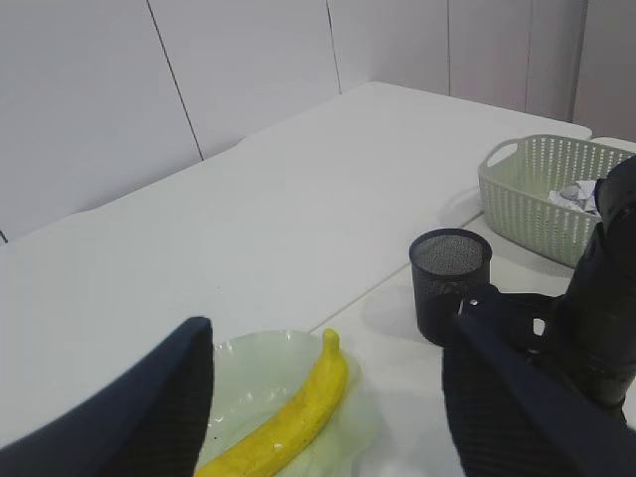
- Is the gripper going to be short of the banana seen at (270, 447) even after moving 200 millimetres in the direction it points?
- yes
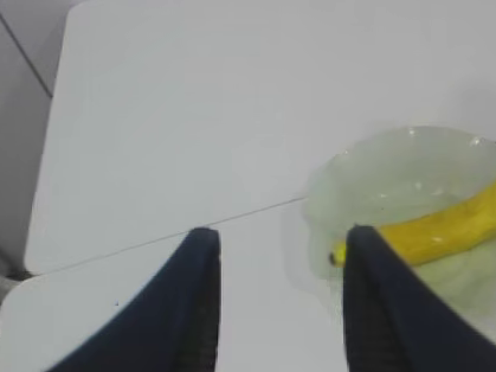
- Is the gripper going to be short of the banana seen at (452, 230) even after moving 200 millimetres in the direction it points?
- yes
